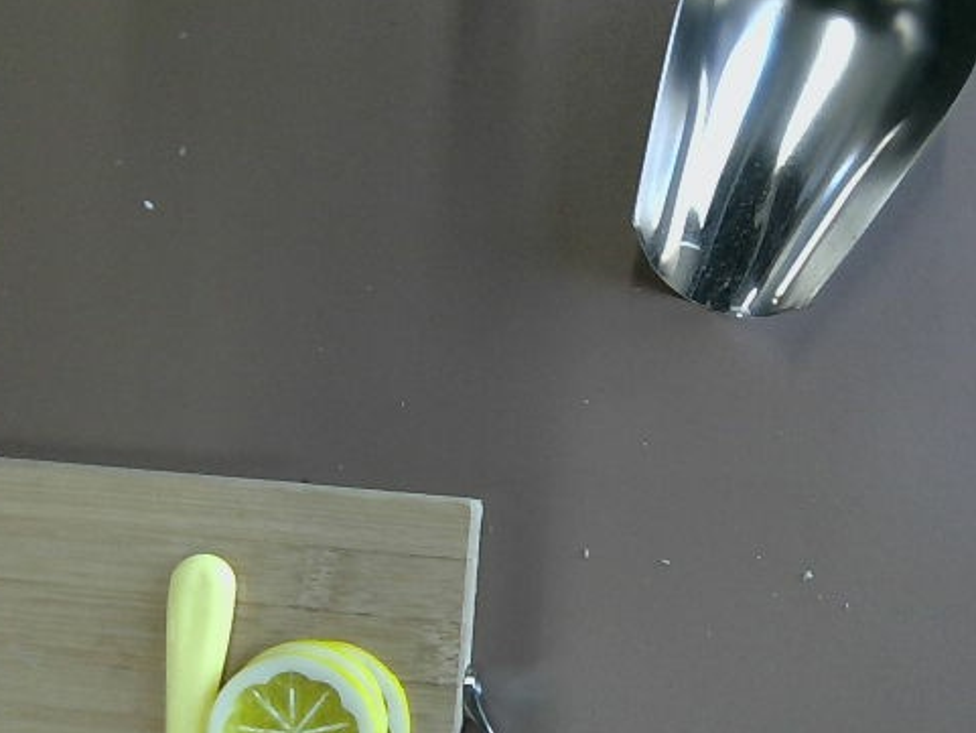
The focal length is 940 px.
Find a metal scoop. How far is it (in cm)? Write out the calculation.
Position in the image: (812, 74)
Edges: (658, 92), (920, 149)
Span in the image = √((920 − 658)² + (149 − 92)²) = 268 px
Actual span ≈ 8.9 cm
Distance from the camera = focal length × actual span ÷ span in the image = 940 × 8.9 ÷ 268 = 31.2 cm
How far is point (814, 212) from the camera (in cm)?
31.8
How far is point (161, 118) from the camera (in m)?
0.35
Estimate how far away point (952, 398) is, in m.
0.34
